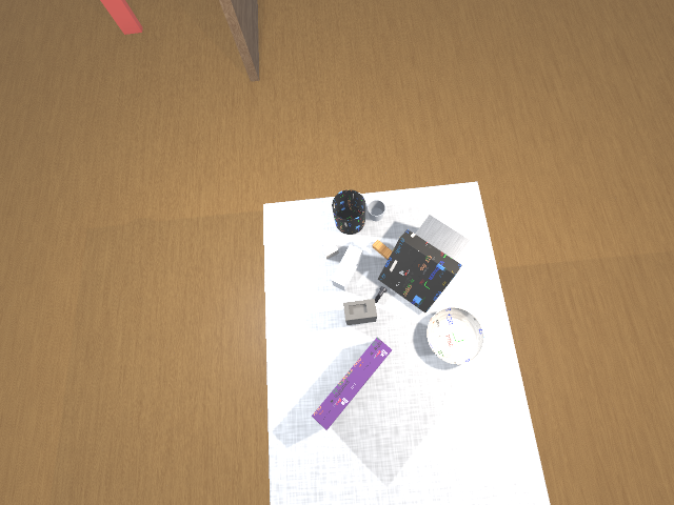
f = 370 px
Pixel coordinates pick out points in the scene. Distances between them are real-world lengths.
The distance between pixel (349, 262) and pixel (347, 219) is 12.7 centimetres.
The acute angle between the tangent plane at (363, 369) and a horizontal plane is 0°.
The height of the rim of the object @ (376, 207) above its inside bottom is 3.4 centimetres.
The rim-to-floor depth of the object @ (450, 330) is 2.6 centimetres.
